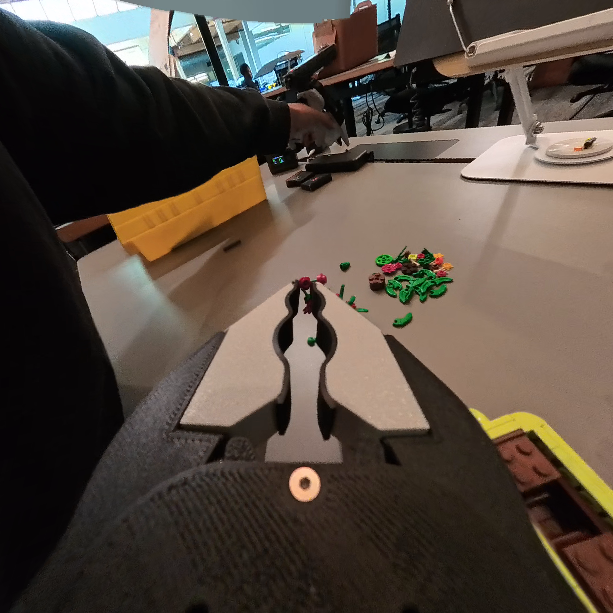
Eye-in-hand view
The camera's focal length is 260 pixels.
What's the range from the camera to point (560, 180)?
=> About 302 millimetres
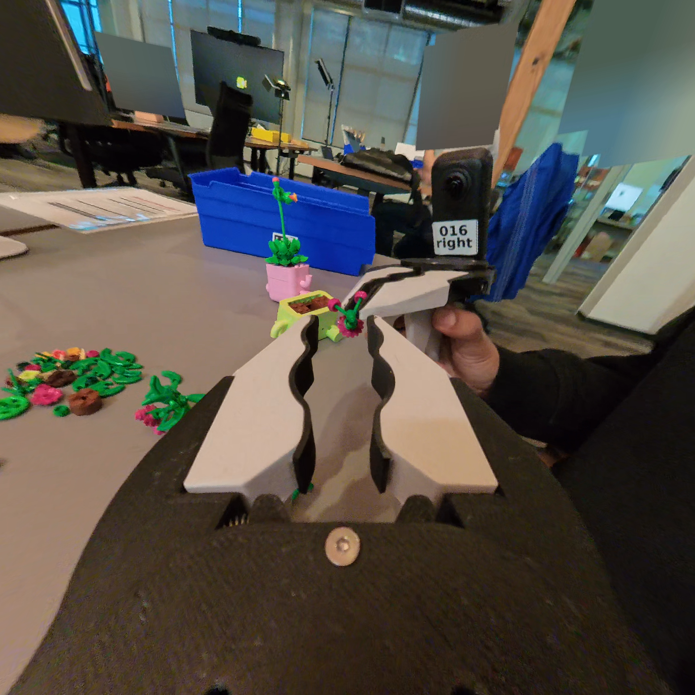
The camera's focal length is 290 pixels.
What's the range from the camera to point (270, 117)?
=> About 4787 millimetres
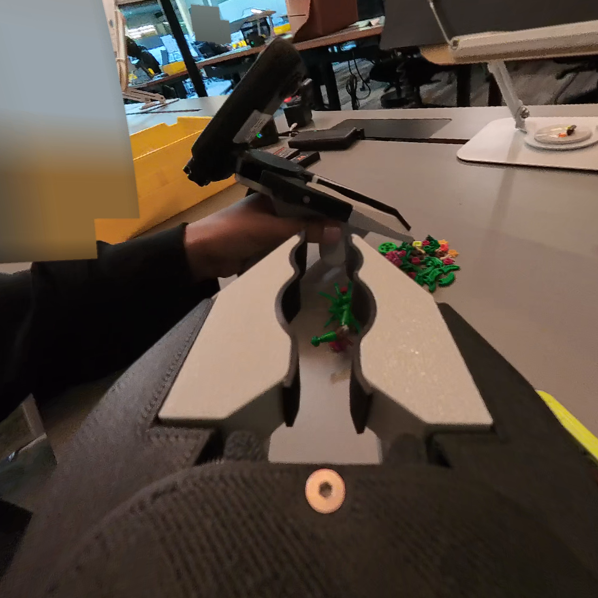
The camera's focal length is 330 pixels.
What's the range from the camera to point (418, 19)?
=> About 370 millimetres
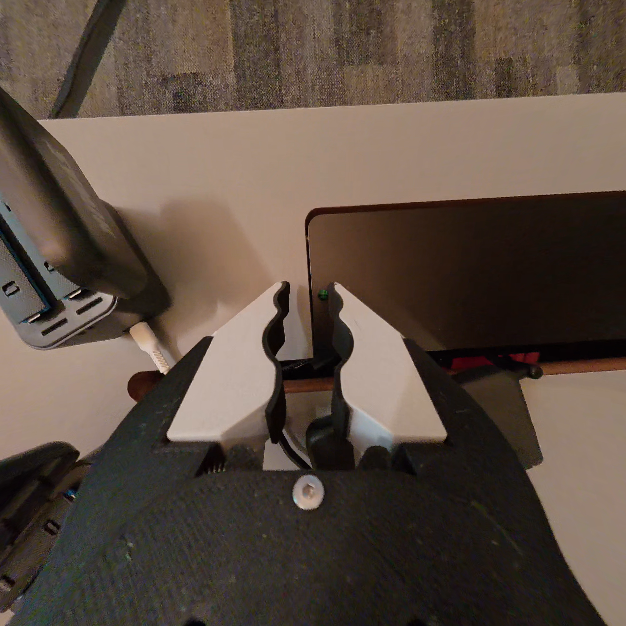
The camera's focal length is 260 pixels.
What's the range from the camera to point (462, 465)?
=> About 58 millimetres
